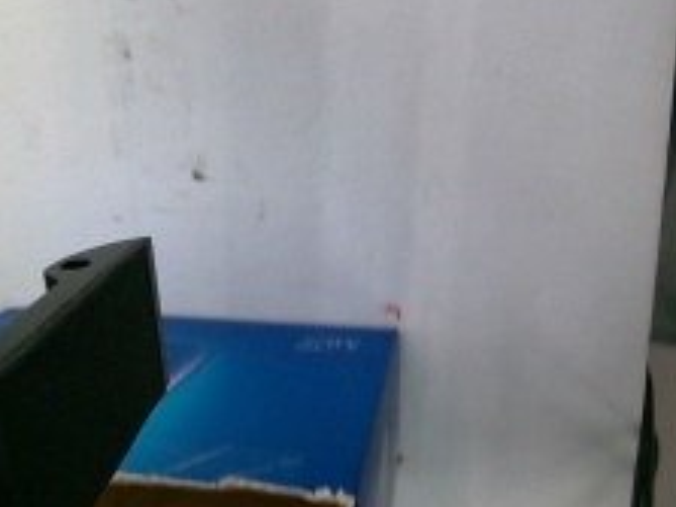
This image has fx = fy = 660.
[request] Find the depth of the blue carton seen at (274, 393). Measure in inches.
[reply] 12.1 in
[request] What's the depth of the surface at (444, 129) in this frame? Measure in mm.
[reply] 353 mm
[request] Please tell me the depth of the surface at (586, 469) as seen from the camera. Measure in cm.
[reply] 38.4 cm
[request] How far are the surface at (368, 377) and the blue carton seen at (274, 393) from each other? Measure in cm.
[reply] 4.6 cm
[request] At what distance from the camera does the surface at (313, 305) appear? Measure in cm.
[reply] 39.0 cm
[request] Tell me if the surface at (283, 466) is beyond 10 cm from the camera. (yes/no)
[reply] yes
